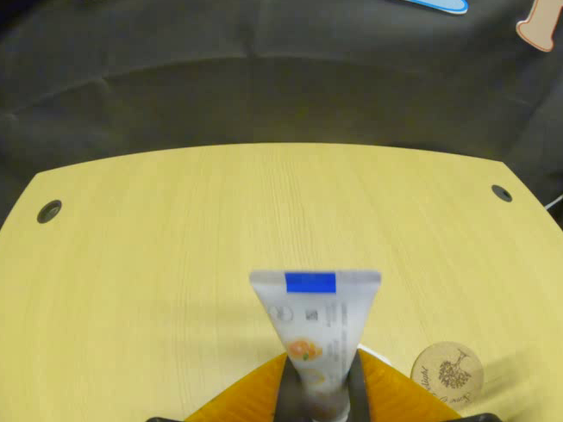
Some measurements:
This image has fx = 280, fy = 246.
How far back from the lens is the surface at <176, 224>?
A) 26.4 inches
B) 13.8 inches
B) 13.8 inches
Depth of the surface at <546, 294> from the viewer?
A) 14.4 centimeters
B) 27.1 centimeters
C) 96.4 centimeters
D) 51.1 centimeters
B) 27.1 centimeters
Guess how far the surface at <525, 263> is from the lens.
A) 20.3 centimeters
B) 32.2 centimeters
B) 32.2 centimeters
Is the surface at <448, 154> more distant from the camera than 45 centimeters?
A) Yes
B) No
A) Yes
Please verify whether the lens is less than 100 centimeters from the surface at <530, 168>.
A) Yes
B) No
A) Yes
